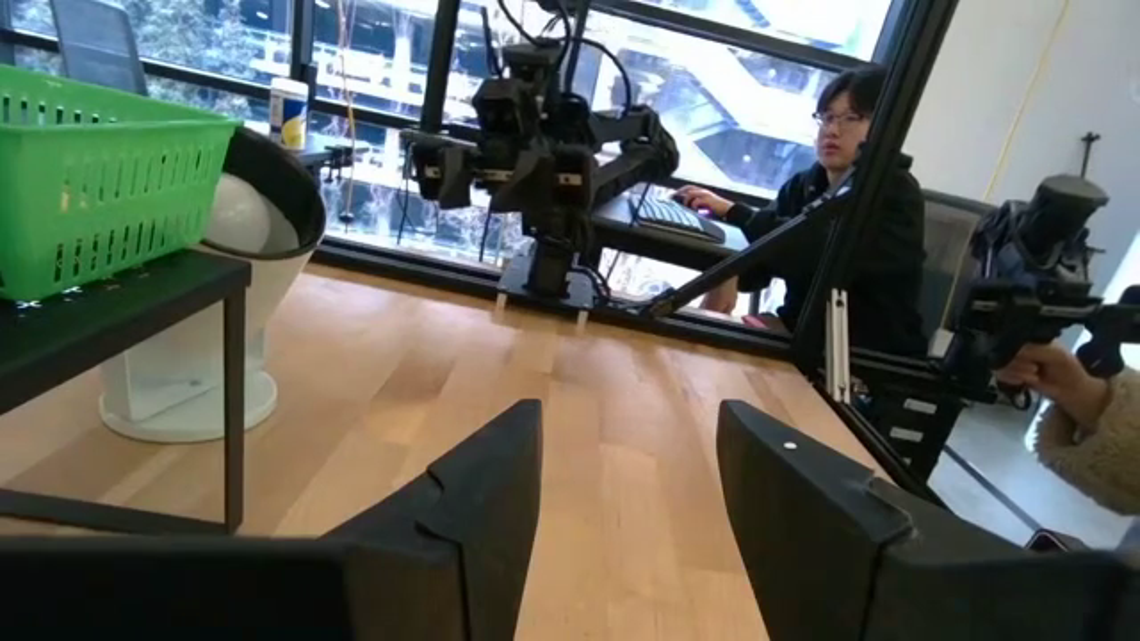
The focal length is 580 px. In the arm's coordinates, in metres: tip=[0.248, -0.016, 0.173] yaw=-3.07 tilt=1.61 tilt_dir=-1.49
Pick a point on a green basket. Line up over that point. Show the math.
Green basket: pixel (113, 154)
Going straight down, the gripper lands: below the picture
Error right in the picture ≈ -0.169 m
Error up in the picture ≈ 0.097 m
Picture right, in the arm's axes = (cos(yaw), sin(yaw)) = (cos(-3.07), sin(-3.07)) = (-0.997, -0.072)
Picture up, in the arm's axes = (-sin(yaw), cos(yaw)) = (0.072, -0.997)
Move = error right * picture right + error up * picture up = -0.169 * (-0.997, -0.072) + 0.097 * (0.072, -0.997) = (0.175, -0.085) m
Target = tip + move = (0.248, -0.016) + (0.175, -0.085) = (0.423, -0.101) m
Length of the move = sqrt(0.175^2 + (-0.085)^2) = 0.195 m
Lined up to begin with (within 0.02 m)? 0.195 >= 0.02, so no
